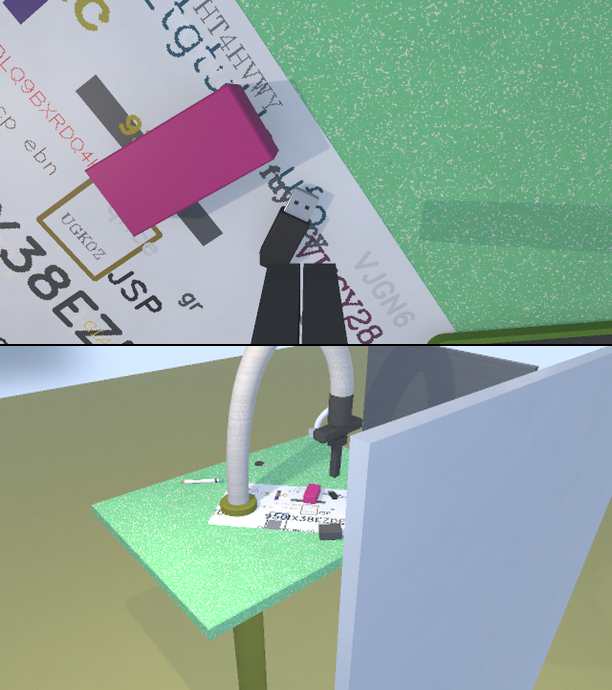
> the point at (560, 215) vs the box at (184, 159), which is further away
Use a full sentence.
Between the box at (184, 159) and the point at (560, 215), the one that lies farther from the camera is the point at (560, 215).
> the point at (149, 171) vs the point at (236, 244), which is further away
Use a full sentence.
Between the point at (236, 244) and the point at (149, 171), the one that lies farther from the camera is the point at (236, 244).
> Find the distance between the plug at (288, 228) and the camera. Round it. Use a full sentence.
The plug at (288, 228) lies at roughly 14 centimetres from the camera.
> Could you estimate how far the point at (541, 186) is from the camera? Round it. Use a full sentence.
The photo places the point at (541, 186) at a depth of 14 centimetres.
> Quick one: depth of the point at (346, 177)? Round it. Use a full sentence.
From the look of it, the point at (346, 177) is 14 centimetres from the camera.
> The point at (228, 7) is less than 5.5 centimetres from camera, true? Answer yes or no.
No.
